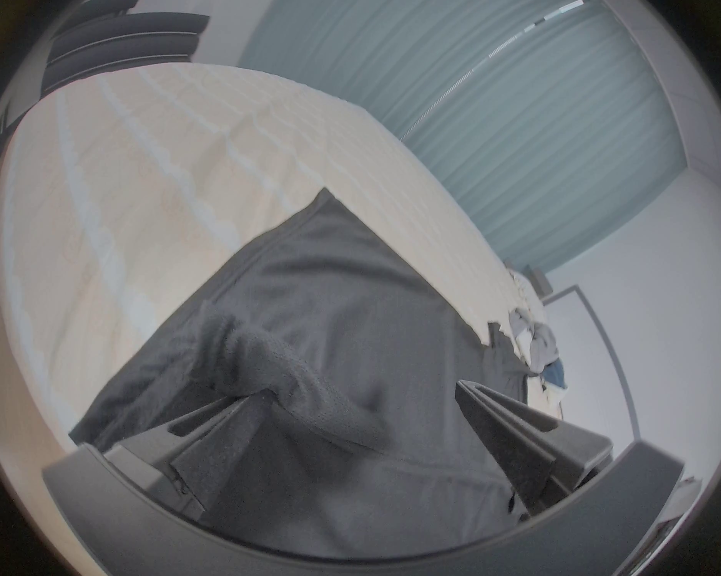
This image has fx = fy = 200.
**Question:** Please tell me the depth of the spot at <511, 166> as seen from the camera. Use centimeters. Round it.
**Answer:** The depth is 104 cm.

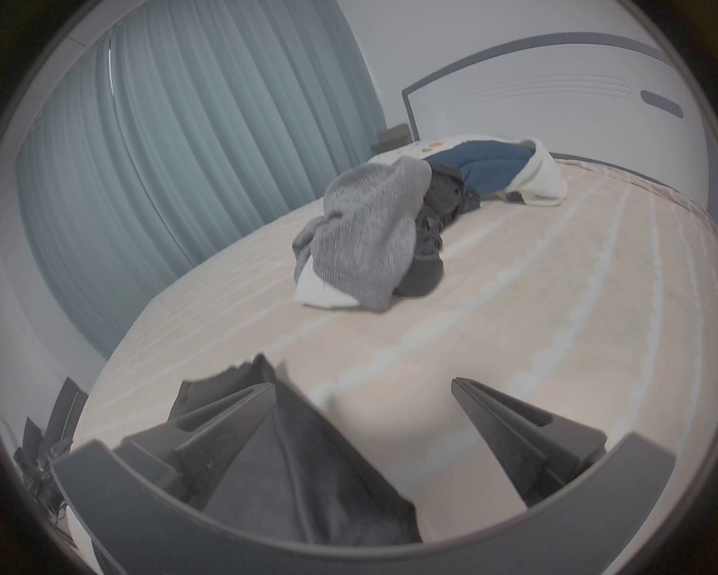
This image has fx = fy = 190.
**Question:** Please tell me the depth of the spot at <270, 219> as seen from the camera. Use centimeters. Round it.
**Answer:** The depth is 119 cm.

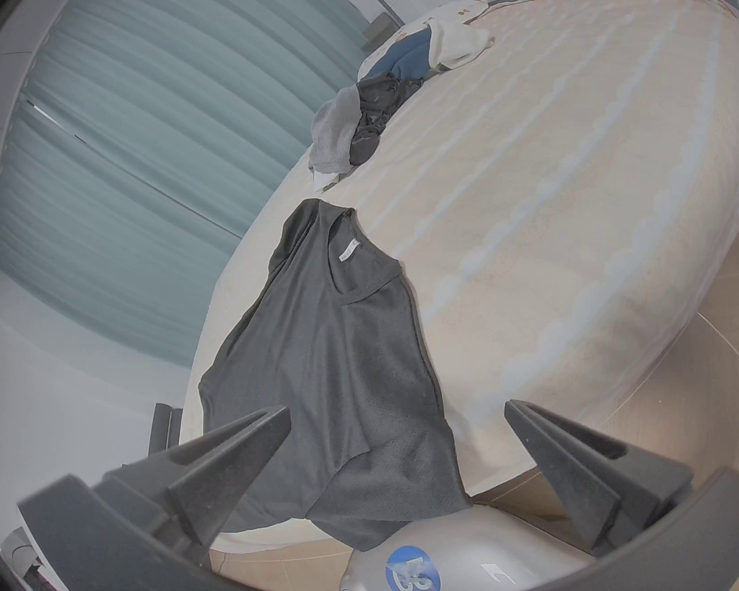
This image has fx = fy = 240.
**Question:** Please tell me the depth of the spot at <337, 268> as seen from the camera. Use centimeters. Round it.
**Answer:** The depth is 29 cm.

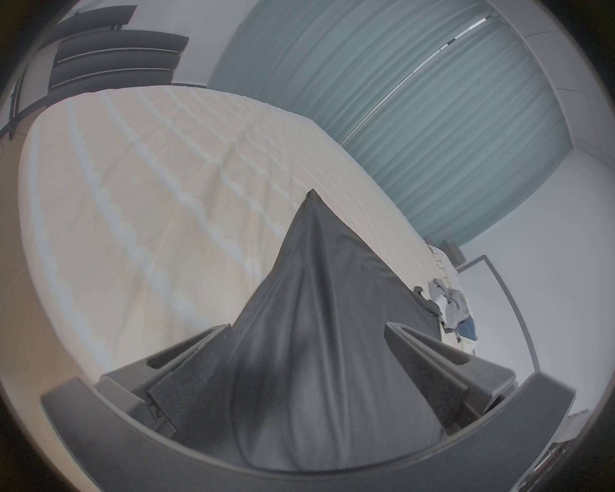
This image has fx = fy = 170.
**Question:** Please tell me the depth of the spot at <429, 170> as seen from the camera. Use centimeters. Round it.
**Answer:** The depth is 119 cm.

